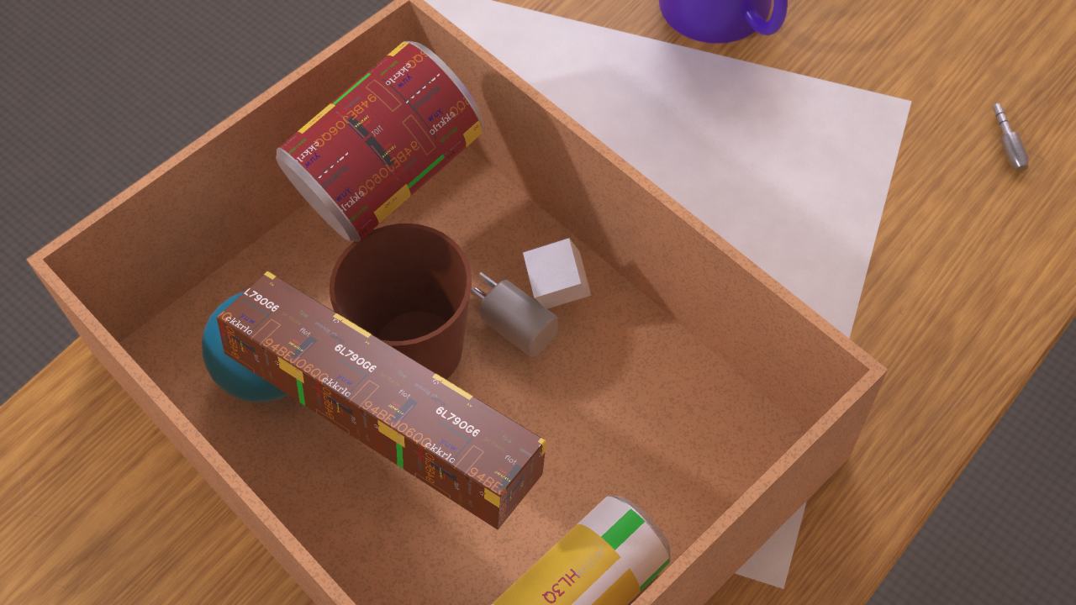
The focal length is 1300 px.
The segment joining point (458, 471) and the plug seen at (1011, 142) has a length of 19.0 in.
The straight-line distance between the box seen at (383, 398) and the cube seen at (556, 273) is 6.2 in.
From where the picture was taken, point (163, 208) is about 32.0 in away.
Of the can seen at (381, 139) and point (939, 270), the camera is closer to the can seen at (381, 139).
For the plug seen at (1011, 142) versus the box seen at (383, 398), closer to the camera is the box.
